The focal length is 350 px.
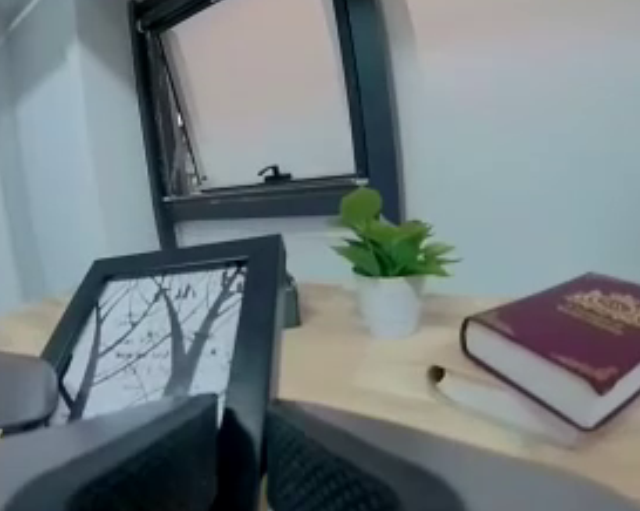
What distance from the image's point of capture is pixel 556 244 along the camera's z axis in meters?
0.882

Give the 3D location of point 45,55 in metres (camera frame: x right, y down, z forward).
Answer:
(-1.077, -0.809, 1.027)

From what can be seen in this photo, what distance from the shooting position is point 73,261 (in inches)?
49.34

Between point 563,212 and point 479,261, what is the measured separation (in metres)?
0.257

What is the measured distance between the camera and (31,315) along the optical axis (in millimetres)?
662

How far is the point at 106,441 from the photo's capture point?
7.0cm

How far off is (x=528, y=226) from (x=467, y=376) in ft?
2.364

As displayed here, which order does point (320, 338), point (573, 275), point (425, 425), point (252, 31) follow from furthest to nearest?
point (252, 31)
point (573, 275)
point (320, 338)
point (425, 425)

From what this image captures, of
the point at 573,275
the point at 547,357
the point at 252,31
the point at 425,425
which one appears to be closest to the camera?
the point at 547,357

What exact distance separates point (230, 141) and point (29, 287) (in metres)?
1.237

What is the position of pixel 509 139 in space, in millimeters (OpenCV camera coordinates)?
(498, -290, 859)

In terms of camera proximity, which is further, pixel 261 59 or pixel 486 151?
pixel 261 59

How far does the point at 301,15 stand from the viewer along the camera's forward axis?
3.249 ft

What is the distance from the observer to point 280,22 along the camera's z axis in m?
1.021

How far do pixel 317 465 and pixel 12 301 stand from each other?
185.5cm

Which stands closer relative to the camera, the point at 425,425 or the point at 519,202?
the point at 425,425

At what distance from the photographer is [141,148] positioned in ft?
4.015

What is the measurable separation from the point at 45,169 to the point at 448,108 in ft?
5.066

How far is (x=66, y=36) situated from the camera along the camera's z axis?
941mm

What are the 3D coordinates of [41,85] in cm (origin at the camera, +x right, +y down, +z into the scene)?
(-113.8, -70.7, 109.0)

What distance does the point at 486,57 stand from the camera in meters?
0.821

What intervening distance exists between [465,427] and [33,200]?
1838 mm

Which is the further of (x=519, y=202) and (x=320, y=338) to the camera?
(x=519, y=202)
